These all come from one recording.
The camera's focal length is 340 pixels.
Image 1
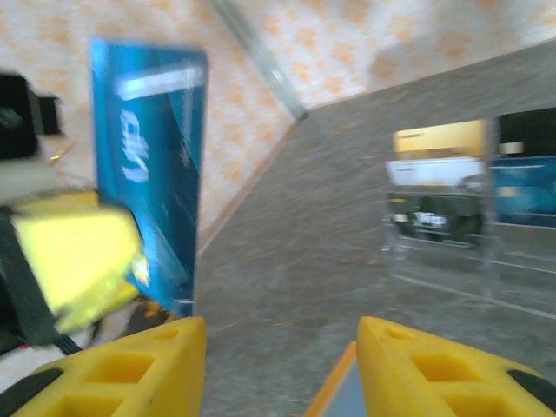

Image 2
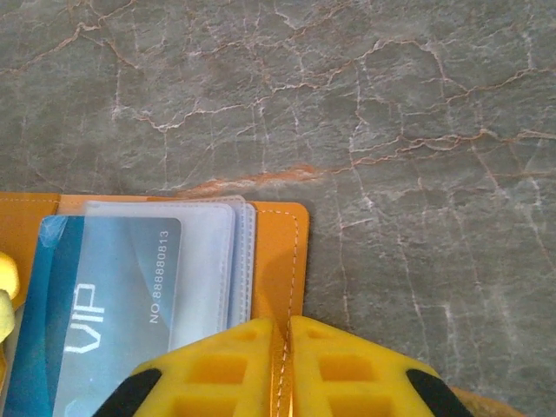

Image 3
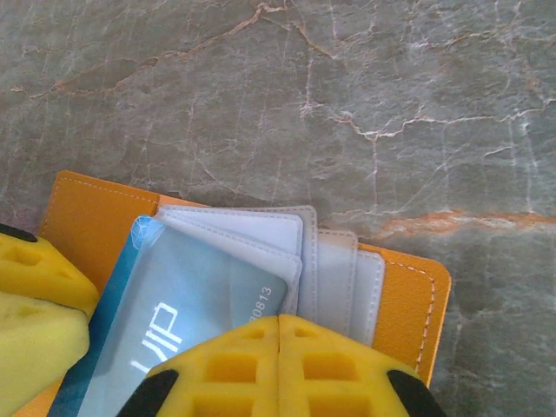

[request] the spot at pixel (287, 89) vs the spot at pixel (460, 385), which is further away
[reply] The spot at pixel (287, 89)
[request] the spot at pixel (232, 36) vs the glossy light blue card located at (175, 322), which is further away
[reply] The spot at pixel (232, 36)
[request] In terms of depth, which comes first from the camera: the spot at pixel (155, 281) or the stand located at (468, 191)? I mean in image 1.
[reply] The spot at pixel (155, 281)
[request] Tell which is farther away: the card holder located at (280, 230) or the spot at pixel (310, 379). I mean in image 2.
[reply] The card holder located at (280, 230)
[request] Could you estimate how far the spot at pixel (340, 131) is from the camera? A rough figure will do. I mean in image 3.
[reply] About 110 millimeters
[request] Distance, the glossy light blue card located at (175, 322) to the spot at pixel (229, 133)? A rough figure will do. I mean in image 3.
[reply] About 69 millimeters
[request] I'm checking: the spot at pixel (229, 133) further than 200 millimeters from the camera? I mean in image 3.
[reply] No
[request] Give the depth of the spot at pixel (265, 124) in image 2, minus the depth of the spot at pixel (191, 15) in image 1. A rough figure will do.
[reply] -641 millimeters
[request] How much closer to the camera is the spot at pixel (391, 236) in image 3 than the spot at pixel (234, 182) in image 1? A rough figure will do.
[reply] 752 millimeters
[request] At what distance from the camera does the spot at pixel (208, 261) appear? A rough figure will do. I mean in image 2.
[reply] About 98 millimeters
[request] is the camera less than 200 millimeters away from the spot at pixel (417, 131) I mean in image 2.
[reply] Yes
